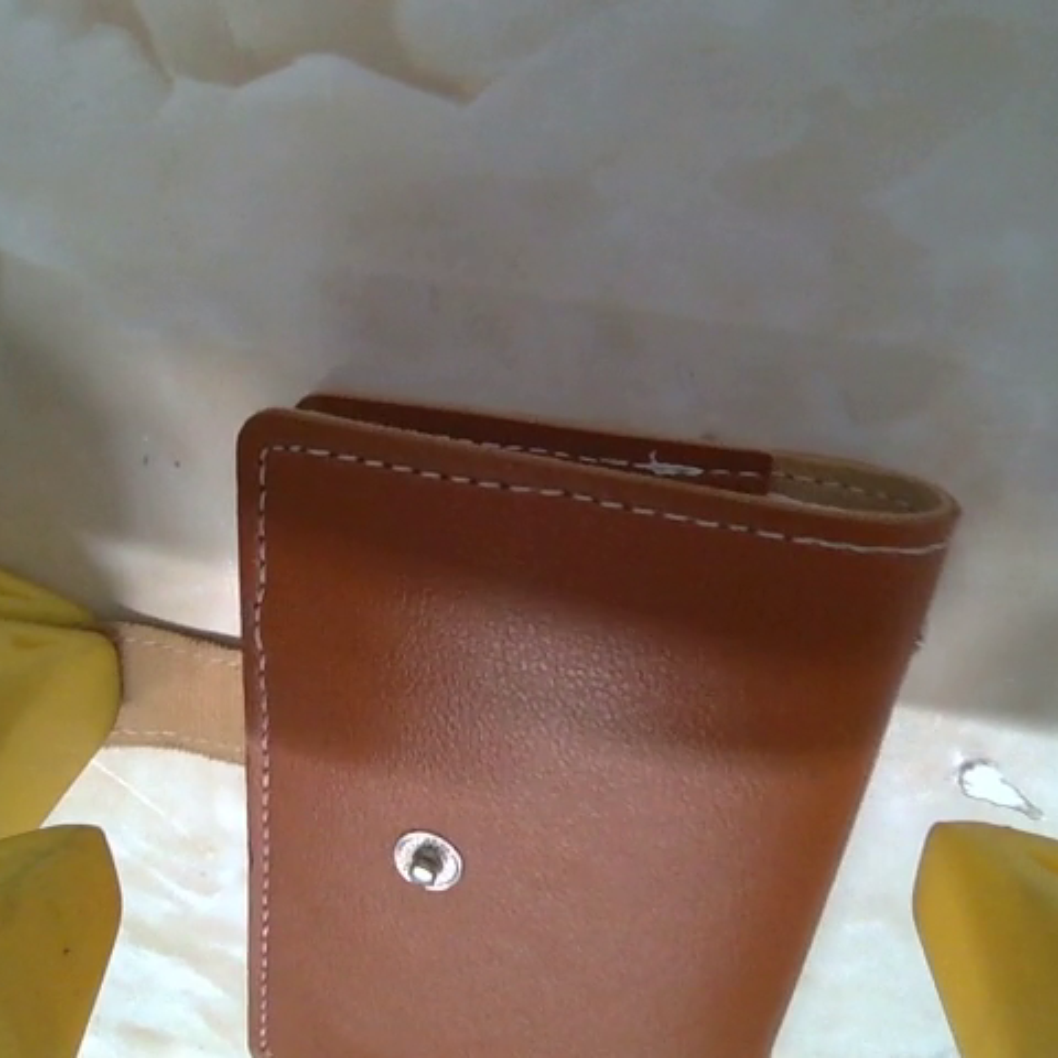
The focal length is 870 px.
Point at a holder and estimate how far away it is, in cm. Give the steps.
Pixel: (556, 728)
Edge pixels: (245, 726), (884, 726)
Span in the image = 884 − 245 = 639 px
Physical span ≈ 7.5 cm
Depth = focal length × physical span / span in the image = 870 × 7.5 / 639 = 10.2 cm
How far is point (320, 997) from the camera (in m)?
0.126
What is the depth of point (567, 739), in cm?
9.6
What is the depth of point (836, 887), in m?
0.123
